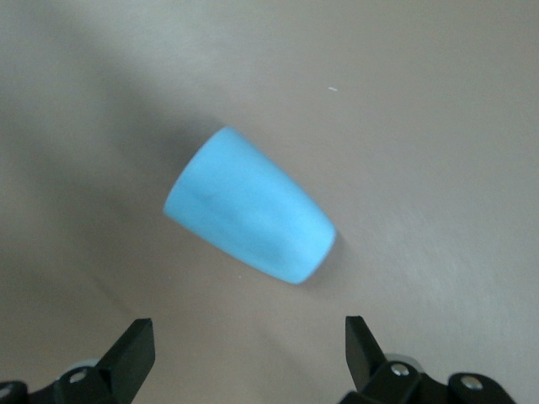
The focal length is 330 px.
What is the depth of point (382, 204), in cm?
25.7
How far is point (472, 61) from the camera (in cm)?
24.5
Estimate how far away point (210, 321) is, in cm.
27.6
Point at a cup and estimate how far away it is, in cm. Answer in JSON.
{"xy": [231, 195], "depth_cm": 19.9}
